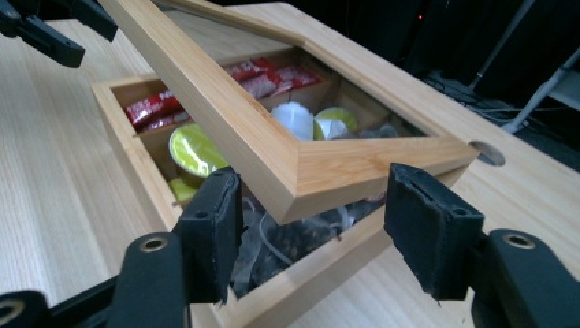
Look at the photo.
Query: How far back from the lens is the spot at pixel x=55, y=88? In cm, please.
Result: 34.5
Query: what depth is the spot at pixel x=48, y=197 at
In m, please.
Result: 0.245
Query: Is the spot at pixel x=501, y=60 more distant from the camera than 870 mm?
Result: Yes.
